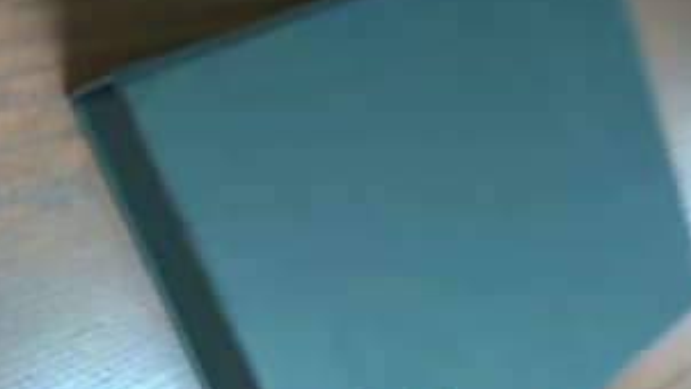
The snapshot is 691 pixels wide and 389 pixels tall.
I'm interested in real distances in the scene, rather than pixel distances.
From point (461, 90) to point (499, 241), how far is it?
0.184 feet

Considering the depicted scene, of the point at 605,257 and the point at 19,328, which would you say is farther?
the point at 605,257

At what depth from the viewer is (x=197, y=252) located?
0.702ft

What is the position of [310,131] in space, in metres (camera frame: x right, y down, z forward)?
(-0.010, -0.019, 0.227)

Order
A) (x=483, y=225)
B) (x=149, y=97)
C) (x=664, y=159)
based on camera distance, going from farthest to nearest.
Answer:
(x=664, y=159) > (x=483, y=225) > (x=149, y=97)

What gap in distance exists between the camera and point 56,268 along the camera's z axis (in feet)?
0.898

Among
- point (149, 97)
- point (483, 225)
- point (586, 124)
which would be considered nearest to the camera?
point (149, 97)

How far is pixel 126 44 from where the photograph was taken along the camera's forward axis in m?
0.281

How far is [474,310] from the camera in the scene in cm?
26.1

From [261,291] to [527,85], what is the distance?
124 millimetres

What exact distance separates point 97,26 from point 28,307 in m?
0.104

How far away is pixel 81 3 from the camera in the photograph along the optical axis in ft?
0.894

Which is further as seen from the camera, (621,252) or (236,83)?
(621,252)

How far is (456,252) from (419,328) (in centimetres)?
2.9

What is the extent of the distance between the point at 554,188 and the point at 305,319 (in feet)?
0.363

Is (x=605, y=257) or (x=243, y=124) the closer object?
(x=243, y=124)

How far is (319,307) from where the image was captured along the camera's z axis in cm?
23.2

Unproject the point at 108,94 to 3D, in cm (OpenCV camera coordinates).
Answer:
(-6.9, -2.9, 22.0)

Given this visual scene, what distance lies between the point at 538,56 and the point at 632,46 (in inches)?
2.11

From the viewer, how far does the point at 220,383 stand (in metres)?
0.266

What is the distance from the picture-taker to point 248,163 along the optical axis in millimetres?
219

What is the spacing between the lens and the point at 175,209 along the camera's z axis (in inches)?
8.29

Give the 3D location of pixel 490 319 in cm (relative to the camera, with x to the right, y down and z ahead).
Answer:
(5.2, 4.5, 26.5)
